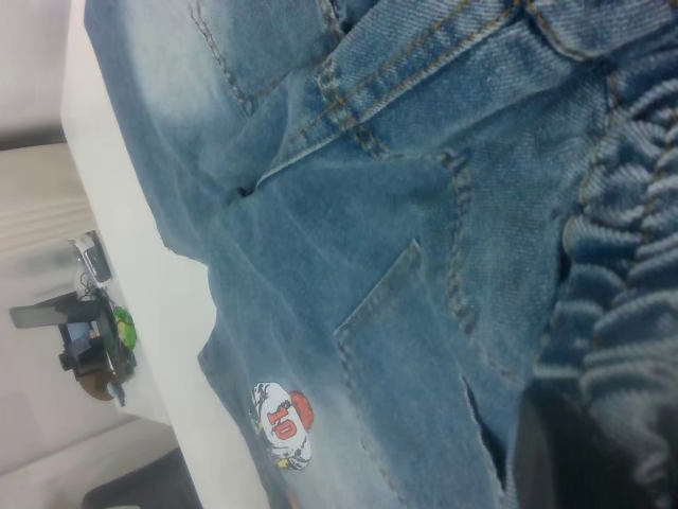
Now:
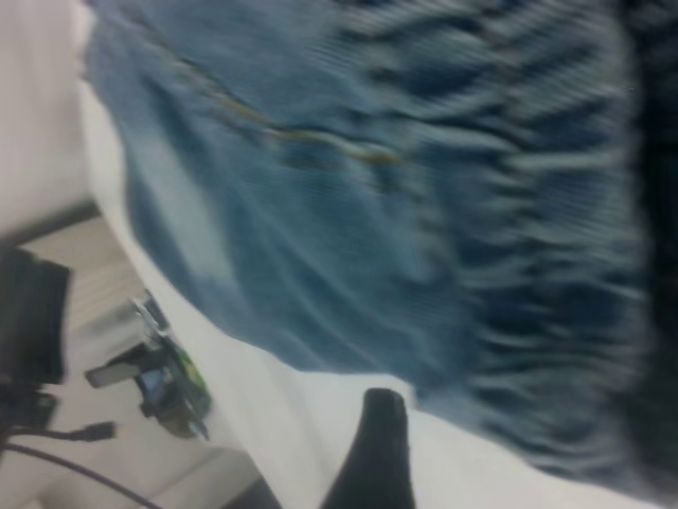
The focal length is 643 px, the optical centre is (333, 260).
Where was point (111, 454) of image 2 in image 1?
[19, 400]
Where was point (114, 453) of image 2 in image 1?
[23, 399]
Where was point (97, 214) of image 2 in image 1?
[63, 141]
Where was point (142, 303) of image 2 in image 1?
[85, 249]
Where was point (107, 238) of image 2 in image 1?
[64, 168]
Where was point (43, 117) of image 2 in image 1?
[25, 21]
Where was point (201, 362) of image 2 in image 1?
[139, 313]
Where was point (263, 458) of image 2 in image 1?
[183, 424]
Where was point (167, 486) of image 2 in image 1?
[71, 443]
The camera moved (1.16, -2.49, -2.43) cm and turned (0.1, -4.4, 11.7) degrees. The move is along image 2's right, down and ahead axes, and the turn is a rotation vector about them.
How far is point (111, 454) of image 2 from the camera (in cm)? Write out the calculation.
Same point in image 1: (19, 400)
Lens distortion: small
Without the rotation = (19, 400) rotated by (-0.1, 4.4, -11.7) degrees = (111, 451)
Parallax in y = 451 - 454 = -3 px, too small to triangulate
Depth ≈ 322.9 cm
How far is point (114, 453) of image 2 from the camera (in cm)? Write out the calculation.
Same point in image 1: (23, 399)
Lens distortion: small
Without the rotation = (23, 399) rotated by (-0.1, 4.4, -11.7) degrees = (115, 449)
Parallax in y = 449 - 453 = -4 px, too small to triangulate
Depth ≈ 323.3 cm
